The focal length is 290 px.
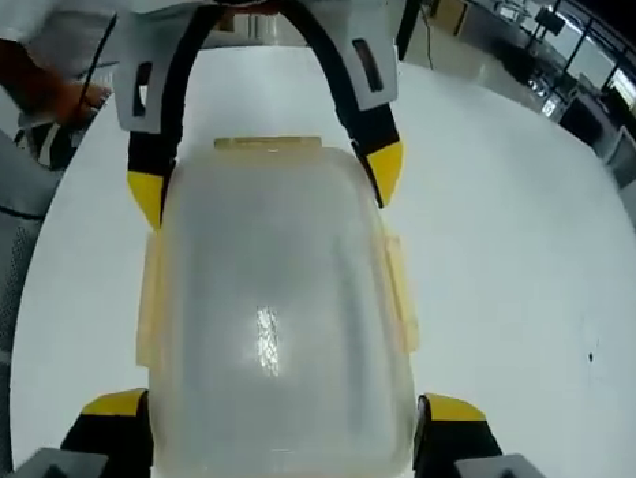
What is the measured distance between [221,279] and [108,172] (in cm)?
18.9

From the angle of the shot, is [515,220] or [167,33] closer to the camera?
[167,33]

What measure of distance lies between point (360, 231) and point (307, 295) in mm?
50

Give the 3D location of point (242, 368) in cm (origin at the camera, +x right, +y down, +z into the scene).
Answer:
(-3.6, 6.4, 12.8)

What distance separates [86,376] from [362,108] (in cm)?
23.7

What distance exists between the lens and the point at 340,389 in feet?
0.428

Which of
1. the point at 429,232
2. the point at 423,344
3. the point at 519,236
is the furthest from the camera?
the point at 519,236

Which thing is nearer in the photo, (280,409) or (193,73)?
(280,409)

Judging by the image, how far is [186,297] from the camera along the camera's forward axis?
5.41 inches

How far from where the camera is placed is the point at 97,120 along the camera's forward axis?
0.256 meters

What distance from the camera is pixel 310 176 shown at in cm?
17.6

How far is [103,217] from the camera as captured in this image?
196mm

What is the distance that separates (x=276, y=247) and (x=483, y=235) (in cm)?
21.2

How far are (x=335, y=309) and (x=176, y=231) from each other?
9.8 centimetres

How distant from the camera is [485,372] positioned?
0.186 meters

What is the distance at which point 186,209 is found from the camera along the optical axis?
0.155m

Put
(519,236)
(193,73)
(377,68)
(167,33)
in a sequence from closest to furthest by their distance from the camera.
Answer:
(167,33), (377,68), (519,236), (193,73)

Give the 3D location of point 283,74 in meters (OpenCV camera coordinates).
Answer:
(-0.040, -0.220, 0.336)

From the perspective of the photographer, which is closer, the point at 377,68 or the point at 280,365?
the point at 377,68

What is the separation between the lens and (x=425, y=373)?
0.180m

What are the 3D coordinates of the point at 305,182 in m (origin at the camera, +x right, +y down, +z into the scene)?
(-0.008, -0.035, 0.175)

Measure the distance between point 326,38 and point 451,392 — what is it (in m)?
0.228

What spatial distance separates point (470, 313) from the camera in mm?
209
